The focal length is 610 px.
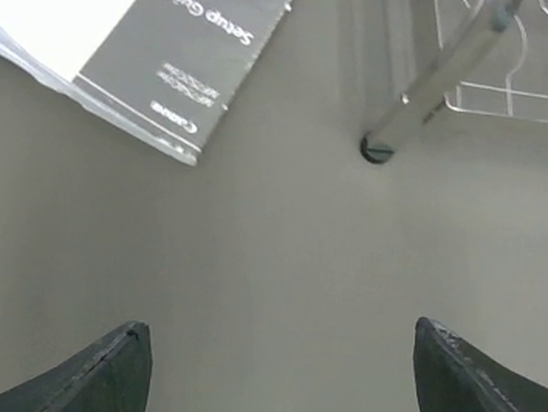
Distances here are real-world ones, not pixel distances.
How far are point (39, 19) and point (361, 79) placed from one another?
215mm

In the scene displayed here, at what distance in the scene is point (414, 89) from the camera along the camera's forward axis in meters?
0.350

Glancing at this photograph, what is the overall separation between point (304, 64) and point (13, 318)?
0.826 feet

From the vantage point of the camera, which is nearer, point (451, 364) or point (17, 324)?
point (451, 364)

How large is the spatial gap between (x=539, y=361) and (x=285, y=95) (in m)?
0.248

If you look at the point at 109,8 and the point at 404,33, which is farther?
the point at 404,33

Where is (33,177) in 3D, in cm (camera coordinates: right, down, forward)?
(-14.2, -1.7, 35.9)

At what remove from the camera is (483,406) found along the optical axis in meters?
0.094

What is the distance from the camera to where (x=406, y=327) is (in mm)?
382

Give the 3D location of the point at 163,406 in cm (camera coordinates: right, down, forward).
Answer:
(-6.2, 11.3, 33.2)

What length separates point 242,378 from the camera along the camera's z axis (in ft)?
1.138

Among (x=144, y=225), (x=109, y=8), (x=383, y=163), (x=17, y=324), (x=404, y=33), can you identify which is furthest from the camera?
(x=404, y=33)

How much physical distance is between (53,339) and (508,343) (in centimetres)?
28.7

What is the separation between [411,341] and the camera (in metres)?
0.380

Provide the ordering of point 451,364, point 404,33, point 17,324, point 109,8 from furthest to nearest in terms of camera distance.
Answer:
point 404,33
point 109,8
point 17,324
point 451,364

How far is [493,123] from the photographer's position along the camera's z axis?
36.5 centimetres

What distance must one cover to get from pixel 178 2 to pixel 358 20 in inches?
5.23

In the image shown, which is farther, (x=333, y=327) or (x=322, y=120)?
(x=322, y=120)

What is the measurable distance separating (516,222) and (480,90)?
0.330 ft

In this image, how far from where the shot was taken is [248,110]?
0.409 meters

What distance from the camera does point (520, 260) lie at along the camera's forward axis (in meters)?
0.419

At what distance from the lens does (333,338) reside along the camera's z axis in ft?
1.209

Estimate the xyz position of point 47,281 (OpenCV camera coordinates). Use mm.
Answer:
(-129, 43, 340)
